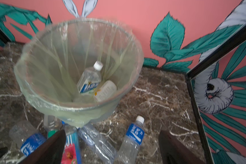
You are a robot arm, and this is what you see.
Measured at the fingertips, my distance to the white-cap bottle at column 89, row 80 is 0.274 meters.
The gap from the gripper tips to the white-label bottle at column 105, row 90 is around 0.272 meters.
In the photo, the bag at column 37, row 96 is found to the left of the gripper.
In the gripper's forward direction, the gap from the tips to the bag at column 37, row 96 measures 0.077 meters.
